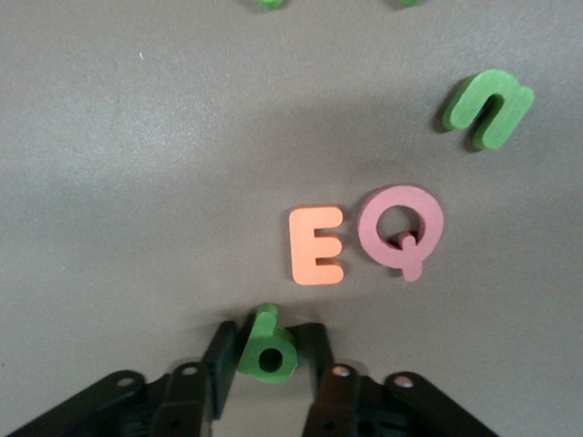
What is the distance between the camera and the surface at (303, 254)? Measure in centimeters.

Roughly 14.0 cm

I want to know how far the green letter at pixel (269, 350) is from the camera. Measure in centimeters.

Roughly 15.4 cm

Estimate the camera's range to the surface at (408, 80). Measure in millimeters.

Roughly 131 mm

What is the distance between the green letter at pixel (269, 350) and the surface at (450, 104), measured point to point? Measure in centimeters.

Roughly 12.4 cm

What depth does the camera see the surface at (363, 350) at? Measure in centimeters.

Roughly 15.8 cm

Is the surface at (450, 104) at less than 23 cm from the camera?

Yes

